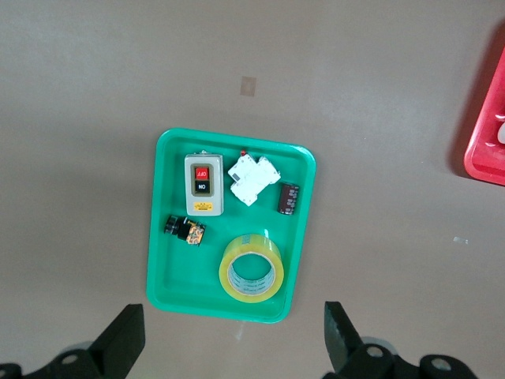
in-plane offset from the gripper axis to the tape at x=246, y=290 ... 0.5 cm left, then 14.2 cm down
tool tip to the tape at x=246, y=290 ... 39.2 cm
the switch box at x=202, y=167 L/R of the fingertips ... left
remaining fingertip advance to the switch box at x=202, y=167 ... 32.0 cm
